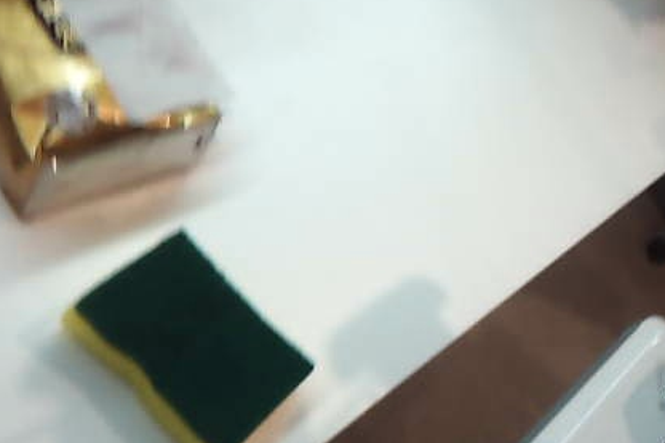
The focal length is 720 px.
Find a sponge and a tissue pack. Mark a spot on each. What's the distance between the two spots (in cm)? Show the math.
Sponge: at (165, 323), depth ≈ 34.7 cm
Tissue pack: at (43, 117), depth ≈ 32.9 cm
Offset across the image ≈ 10.7 cm
Depth offset = 34.7 - 32.9 = 1.8 cm
Straight-line distance = sqrt(offset across the image^2 + depth offset^2) = sqrt(10.7^2 + 1.8^2) = 10.9 cm
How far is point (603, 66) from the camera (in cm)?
74.2
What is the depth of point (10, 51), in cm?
33.2
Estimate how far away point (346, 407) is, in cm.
41.5
